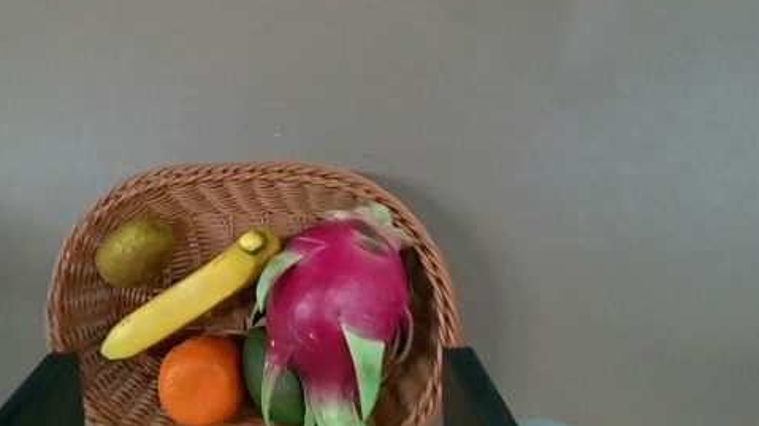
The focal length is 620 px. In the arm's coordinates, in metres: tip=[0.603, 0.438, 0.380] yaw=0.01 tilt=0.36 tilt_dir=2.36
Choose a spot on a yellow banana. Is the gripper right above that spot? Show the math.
Yellow banana: pixel (241, 263)
Going straight down, the gripper lands at: (386, 275)
Offset right in the picture ~ -0.123 m
Offset up in the picture ~ 0.005 m
Picture right, in the arm's axes = (cos(yaw), sin(yaw)) = (cos(0.01), sin(0.01)) = (1.000, 0.010)
Picture up, in the arm's axes = (-sin(yaw), cos(yaw)) = (-0.010, 1.000)
Move = offset right * picture right + offset up * picture up = -0.123 * (1.000, 0.010) + 0.005 * (-0.010, 1.000) = (-0.123, 0.004) m
Target = tip + move = (0.603, 0.438) + (-0.123, 0.004) = (0.480, 0.442) m
Length of the move = sqrt((-0.123)**2 + 0.004**2) = 0.123 m
Lined up (within 0.02 m)? 0.123 >= 0.02, so no
